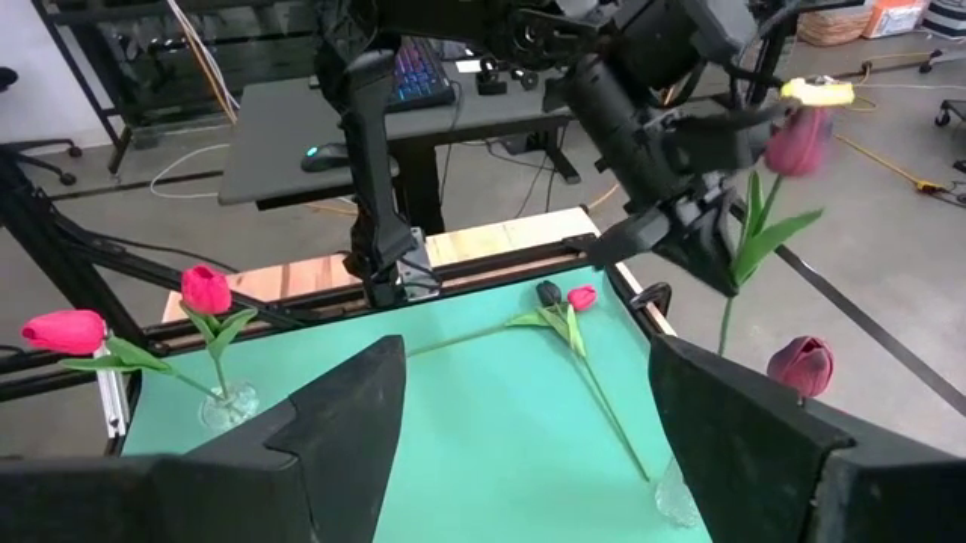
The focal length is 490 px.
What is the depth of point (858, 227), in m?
2.321
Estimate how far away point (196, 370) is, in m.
0.698
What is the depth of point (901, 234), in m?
2.272
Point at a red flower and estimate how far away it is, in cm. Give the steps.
Position in the image: (68, 331)
Opposite edges: (63, 311), (63, 352)
Span in pixels = 352 - 311 = 41 px
Physical span ~ 3.0 cm
Depth = focal length * physical span / span in pixels = 490 * 3.0 / 41 = 35.9 cm
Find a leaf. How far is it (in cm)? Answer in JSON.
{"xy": [766, 242], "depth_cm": 35.5}
